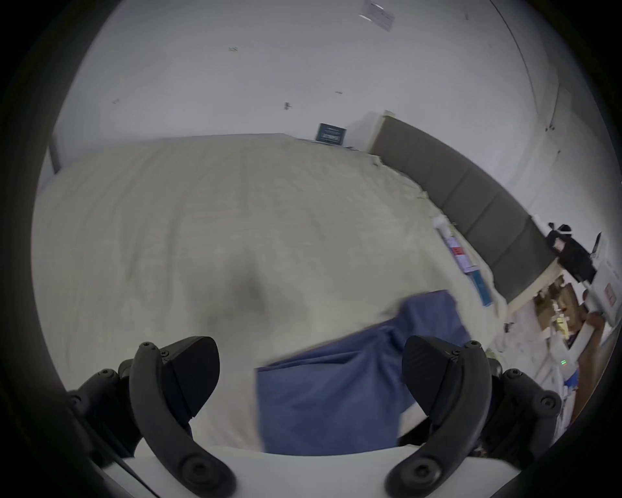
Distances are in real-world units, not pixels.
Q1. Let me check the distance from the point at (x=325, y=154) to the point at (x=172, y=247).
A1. around 73.3 cm

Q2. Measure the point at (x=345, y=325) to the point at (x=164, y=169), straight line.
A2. around 63.9 cm

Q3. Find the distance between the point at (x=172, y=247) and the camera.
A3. around 26.3 cm

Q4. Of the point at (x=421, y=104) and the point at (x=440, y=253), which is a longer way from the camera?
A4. the point at (x=421, y=104)

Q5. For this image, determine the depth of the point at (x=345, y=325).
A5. around 27.2 cm

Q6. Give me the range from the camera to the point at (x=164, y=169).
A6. around 40.9 cm

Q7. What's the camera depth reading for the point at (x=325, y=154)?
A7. around 77.0 cm

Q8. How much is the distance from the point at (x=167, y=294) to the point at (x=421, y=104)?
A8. around 165.9 cm

